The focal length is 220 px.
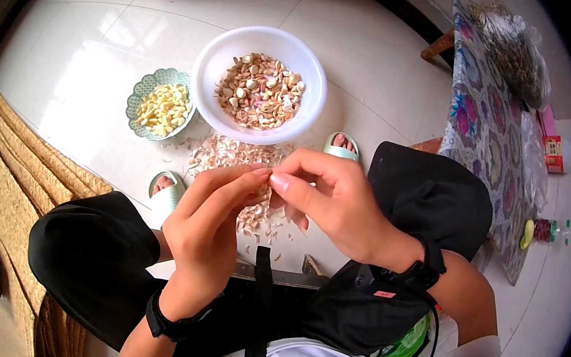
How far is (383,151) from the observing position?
402 mm

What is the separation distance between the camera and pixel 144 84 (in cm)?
50.6

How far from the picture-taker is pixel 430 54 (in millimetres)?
679

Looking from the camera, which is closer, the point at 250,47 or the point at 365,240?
the point at 365,240

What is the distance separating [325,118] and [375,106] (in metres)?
0.196

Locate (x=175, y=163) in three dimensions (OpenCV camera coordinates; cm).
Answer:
(-29.9, -4.4, 56.2)

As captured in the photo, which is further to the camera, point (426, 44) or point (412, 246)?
point (426, 44)

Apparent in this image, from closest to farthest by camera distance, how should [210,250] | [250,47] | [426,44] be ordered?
[210,250]
[250,47]
[426,44]

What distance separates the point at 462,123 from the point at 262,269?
47.1cm

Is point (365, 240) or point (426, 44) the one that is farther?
point (426, 44)

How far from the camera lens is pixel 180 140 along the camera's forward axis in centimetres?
56.4

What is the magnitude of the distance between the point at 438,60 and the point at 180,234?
1140 mm

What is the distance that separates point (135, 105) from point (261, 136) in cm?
37.8

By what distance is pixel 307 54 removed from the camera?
20.95 inches

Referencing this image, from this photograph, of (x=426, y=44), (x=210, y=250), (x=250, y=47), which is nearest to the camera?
(x=210, y=250)

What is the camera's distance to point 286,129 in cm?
56.6

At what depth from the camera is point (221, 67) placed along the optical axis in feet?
1.839

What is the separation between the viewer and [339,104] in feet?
2.132

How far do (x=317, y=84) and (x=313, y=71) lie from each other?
0.124 ft

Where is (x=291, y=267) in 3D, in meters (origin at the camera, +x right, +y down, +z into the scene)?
(0.021, 0.260, 0.624)

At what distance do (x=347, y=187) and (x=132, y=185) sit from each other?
0.613 m

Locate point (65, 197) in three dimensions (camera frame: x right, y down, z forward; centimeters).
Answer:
(-60.8, 3.7, 39.4)

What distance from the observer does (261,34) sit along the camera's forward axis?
0.519 m
